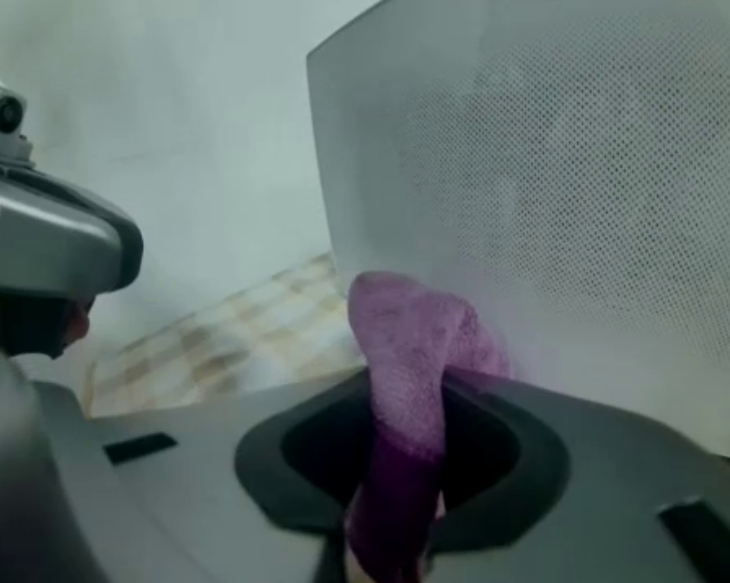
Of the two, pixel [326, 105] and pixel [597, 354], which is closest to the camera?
pixel [597, 354]
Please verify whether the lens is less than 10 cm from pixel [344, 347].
no
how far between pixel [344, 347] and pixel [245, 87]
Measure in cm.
45.8 cm
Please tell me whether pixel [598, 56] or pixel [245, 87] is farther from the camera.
pixel [245, 87]
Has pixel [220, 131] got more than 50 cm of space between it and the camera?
no
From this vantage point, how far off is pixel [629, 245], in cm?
6.2 cm
